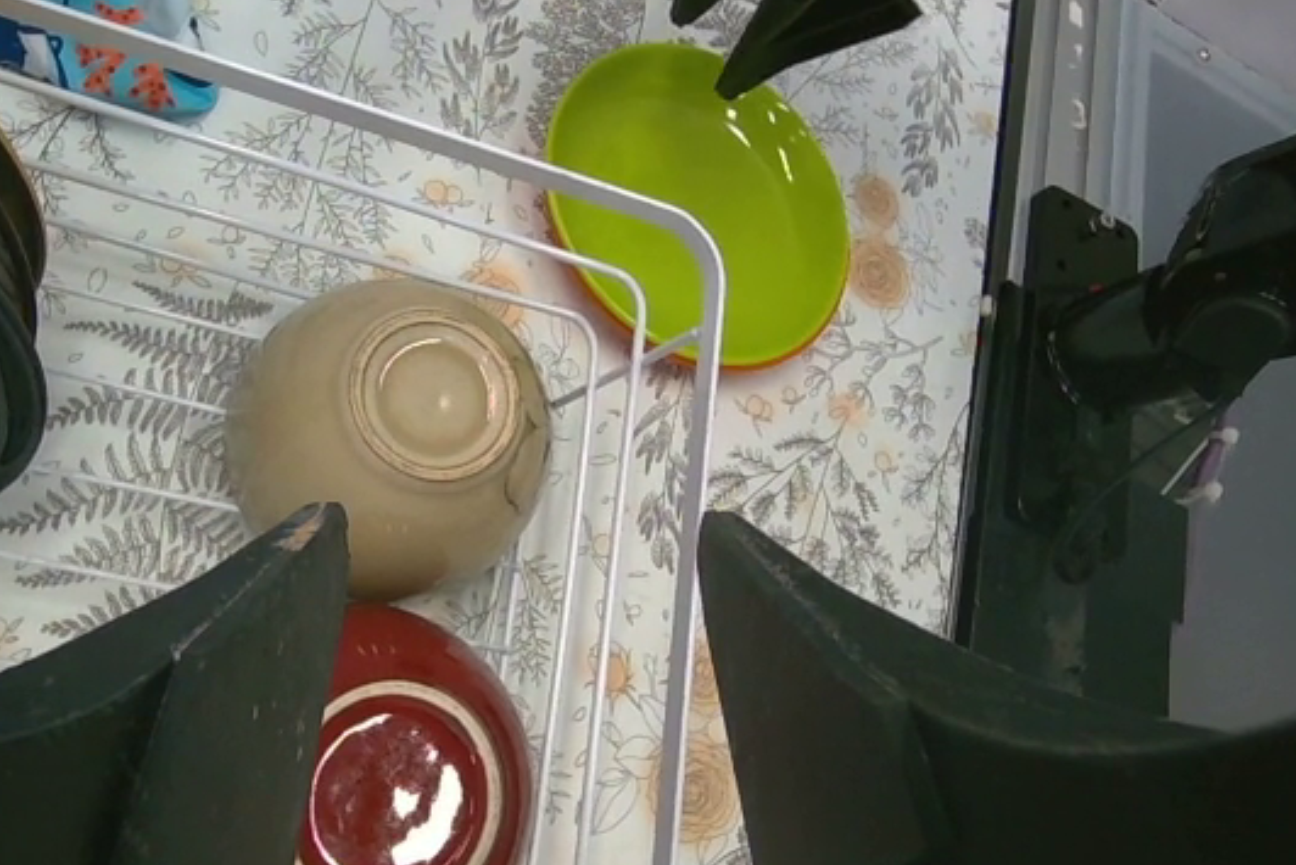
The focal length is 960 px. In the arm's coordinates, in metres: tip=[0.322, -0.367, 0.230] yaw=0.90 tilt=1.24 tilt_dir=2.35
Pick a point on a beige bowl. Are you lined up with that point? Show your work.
Beige bowl: pixel (388, 403)
Going straight down, the gripper lands at: (360, 628)
Gap right in the picture ≈ 0.002 m
Gap up in the picture ≈ 0.064 m
Picture right, in the arm's axes = (cos(yaw), sin(yaw)) = (cos(0.90), sin(0.90)) = (0.622, 0.783)
Picture up, in the arm's axes = (-sin(yaw), cos(yaw)) = (-0.783, 0.622)
Move = gap right · picture right + gap up · picture up = 0.002 · (0.622, 0.783) + 0.064 · (-0.783, 0.622) = (-0.049, 0.041) m
New position = tip + move = (0.322, -0.367) + (-0.049, 0.041) = (0.273, -0.326) m
Distance to move = √((-0.049)² + 0.041²) = 0.064 m
Lined up (within 0.02 m)? 0.064 ≥ 0.02, so no
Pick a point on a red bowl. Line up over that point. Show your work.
Red bowl: pixel (420, 788)
Going straight down, the gripper lands at: (360, 628)
Gap right in the picture ≈ 0.015 m
Gap up in the picture ≈ -0.042 m
Picture right, in the arm's axes = (cos(yaw), sin(yaw)) = (cos(0.90), sin(0.90)) = (0.622, 0.783)
Picture up, in the arm's axes = (-sin(yaw), cos(yaw)) = (-0.783, 0.622)
Move = gap right · picture right + gap up · picture up = 0.015 · (0.622, 0.783) + (-0.042) · (-0.783, 0.622) = (0.042, -0.014) m
New position = tip + move = (0.322, -0.367) + (0.042, -0.014) = (0.364, -0.381) m
Distance to move = √(0.042² + (-0.014)²) = 0.044 m
Lined up before moving (within 0.02 m)? 0.044 ≥ 0.02, so no
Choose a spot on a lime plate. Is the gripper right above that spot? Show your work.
Lime plate: pixel (641, 123)
Going straight down, the gripper lands at: (360, 628)
Gap right in the picture ≈ 0.124 m
Gap up in the picture ≈ 0.240 m
Picture right, in the arm's axes = (cos(yaw), sin(yaw)) = (cos(0.90), sin(0.90)) = (0.622, 0.783)
Picture up, in the arm's axes = (-sin(yaw), cos(yaw)) = (-0.783, 0.622)
Move = gap right · picture right + gap up · picture up = 0.124 · (0.622, 0.783) + 0.240 · (-0.783, 0.622) = (-0.111, 0.246) m
New position = tip + move = (0.322, -0.367) + (-0.111, 0.246) = (0.211, -0.121) m
Distance to move = √((-0.111)² + 0.246²) = 0.270 m
Lined up (within 0.02 m)? 0.270 ≥ 0.02, so no
